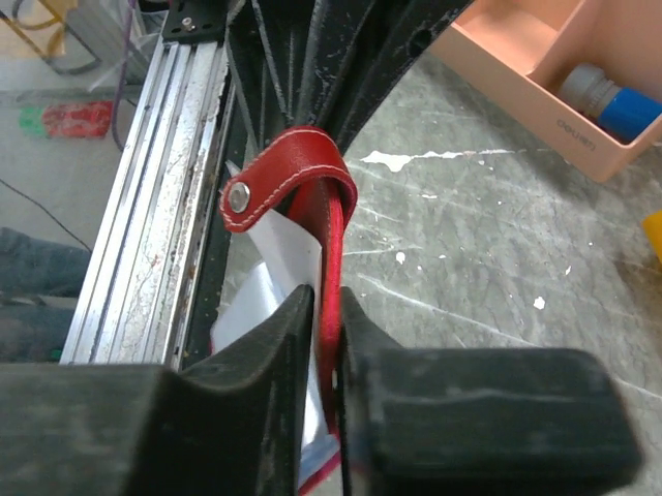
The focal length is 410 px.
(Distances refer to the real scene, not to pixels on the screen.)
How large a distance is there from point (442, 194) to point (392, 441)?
286mm

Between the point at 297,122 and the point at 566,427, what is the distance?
0.12 m

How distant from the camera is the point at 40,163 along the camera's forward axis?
147.7cm

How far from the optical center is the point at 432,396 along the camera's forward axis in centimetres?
3.2

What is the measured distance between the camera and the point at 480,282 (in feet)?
0.90

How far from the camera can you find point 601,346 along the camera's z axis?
245 mm

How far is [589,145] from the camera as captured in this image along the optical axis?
0.27 m

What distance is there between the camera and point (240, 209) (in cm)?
12.3

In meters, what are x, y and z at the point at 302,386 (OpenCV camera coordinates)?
(-0.010, 0.041, 0.116)

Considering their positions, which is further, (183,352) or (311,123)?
(183,352)

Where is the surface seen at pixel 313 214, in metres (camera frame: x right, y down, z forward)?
(-0.008, -0.010, 0.131)

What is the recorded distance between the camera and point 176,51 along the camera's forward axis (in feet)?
1.36

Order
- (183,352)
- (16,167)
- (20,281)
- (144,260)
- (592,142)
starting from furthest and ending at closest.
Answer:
(16,167) > (20,281) > (144,260) > (183,352) > (592,142)

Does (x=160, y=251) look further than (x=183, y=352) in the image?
Yes

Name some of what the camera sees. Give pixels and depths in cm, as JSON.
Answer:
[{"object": "metal rail", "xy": [155, 176], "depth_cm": 36.1}]

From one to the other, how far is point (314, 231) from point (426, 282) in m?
0.17

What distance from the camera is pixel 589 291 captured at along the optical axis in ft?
0.85

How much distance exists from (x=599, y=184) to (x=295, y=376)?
0.28 meters
